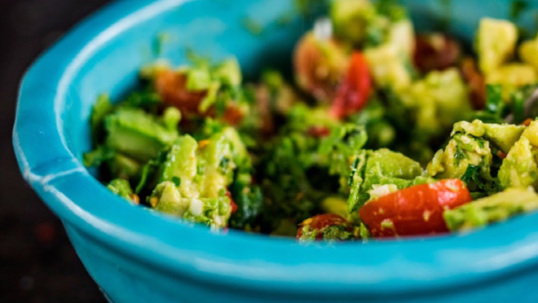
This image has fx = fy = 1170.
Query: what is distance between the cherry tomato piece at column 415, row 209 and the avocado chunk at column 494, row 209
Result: 2.6 centimeters
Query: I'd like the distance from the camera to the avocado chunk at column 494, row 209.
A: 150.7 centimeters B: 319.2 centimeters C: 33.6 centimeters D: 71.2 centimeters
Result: C
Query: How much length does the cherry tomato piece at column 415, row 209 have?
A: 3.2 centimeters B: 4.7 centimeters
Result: A
